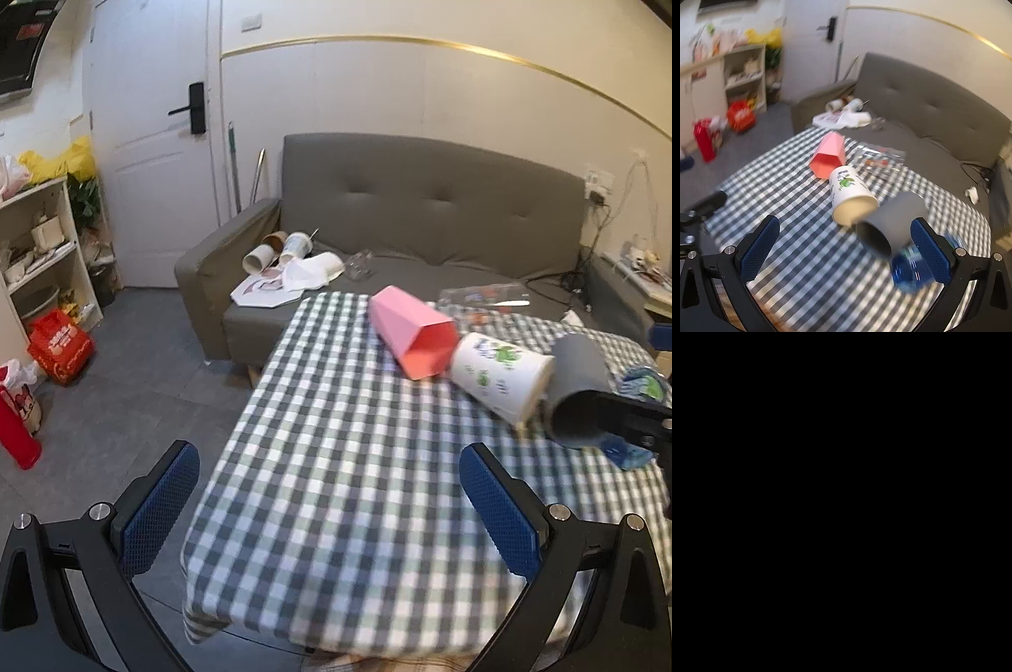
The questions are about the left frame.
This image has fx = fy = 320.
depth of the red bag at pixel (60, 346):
0.92 m.
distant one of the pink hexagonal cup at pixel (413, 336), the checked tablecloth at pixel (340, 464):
The pink hexagonal cup.
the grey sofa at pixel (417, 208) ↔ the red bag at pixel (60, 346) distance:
1.46 m.
